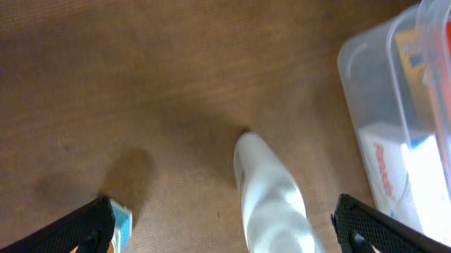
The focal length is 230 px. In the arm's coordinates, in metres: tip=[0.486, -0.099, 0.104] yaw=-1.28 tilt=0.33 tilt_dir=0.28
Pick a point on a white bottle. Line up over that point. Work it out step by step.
White bottle: at (279, 232)
Spot straight below the gripper: (225, 149)
Gap right in the image ≈ 0.022 m
Gap up in the image ≈ -0.008 m
Image right, in the arm's axes = (cos(yaw), sin(yaw)) = (cos(-1.28), sin(-1.28)) = (0.287, -0.958)
Image up, in the arm's axes = (-sin(yaw), cos(yaw)) = (0.958, 0.287)
Move = gap right × image right + gap up × image up = 0.022 × (0.287, -0.958) + (-0.008) × (0.958, 0.287) = (-0.001, -0.023) m
New position = tip + move = (0.486, -0.099) + (-0.001, -0.023) = (0.485, -0.122) m
Distance to move = √((-0.001)² + (-0.023)²) = 0.023 m
Lined up before the move (within 0.02 m)? 0.023 ≥ 0.02, so no
